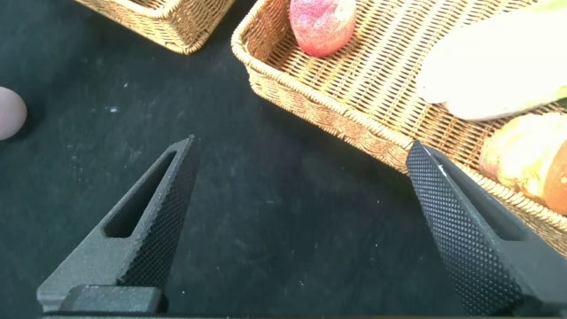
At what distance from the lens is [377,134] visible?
0.744ft

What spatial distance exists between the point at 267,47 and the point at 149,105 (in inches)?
6.28

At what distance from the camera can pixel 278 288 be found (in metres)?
0.27

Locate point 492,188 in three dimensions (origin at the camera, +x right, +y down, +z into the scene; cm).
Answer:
(14.6, 1.8, 19.8)

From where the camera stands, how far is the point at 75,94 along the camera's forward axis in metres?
0.37

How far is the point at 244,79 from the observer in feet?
1.11

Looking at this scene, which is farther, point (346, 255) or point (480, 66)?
point (346, 255)

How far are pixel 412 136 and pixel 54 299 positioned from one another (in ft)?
0.94

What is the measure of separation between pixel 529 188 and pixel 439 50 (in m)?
0.13

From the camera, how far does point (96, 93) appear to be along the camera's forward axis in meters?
0.37

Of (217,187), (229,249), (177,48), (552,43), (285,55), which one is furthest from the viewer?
(177,48)

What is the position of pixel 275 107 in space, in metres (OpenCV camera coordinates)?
(-0.007, -0.061, 0.321)

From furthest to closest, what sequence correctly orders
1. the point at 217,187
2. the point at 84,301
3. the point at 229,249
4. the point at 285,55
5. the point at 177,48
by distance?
the point at 177,48, the point at 285,55, the point at 217,187, the point at 229,249, the point at 84,301

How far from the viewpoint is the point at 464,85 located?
22.6 cm

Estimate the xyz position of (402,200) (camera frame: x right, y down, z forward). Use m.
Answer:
(0.114, 0.036, 0.270)

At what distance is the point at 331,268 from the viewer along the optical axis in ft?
0.87

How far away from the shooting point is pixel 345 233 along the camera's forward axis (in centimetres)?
27.1

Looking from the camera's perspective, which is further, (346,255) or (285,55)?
(285,55)

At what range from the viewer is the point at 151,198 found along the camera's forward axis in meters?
0.10

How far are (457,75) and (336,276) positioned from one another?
0.652ft

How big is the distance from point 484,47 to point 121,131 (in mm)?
375

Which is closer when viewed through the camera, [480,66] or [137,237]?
[137,237]

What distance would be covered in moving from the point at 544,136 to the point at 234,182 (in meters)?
0.26
